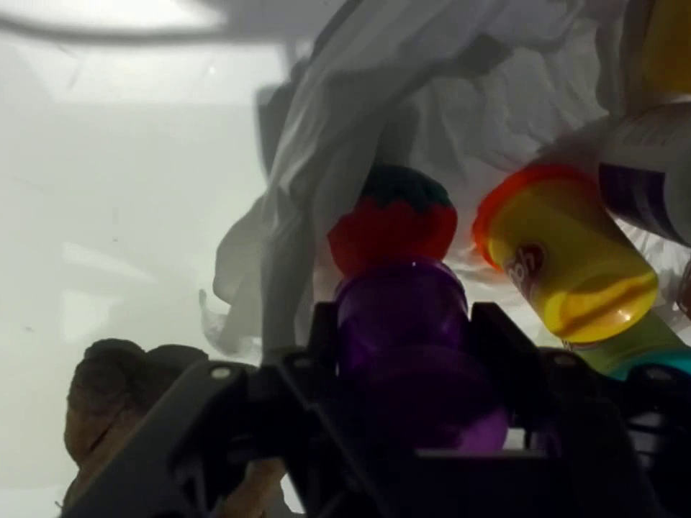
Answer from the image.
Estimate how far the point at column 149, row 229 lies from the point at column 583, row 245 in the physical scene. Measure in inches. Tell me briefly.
roughly 6.3 inches
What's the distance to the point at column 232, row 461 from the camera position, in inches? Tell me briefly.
Depth: 4.5 inches.
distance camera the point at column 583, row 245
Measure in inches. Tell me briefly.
That's 7.0 inches.
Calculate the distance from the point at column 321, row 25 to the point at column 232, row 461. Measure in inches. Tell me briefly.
About 5.3 inches, straight-line.
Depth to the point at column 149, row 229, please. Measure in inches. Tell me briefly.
It's about 8.2 inches away.
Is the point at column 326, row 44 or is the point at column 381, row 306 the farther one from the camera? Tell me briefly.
The point at column 326, row 44, it's more distant.
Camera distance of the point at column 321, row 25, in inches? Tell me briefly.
The depth is 6.7 inches.
